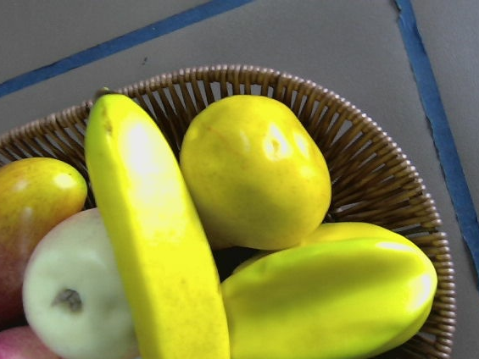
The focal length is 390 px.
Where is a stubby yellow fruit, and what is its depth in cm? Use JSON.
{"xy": [255, 169], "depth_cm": 15.9}
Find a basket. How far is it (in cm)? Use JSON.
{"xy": [377, 188], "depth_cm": 19.9}
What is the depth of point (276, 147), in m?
0.16
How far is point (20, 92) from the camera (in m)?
0.28
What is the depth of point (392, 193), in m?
0.19
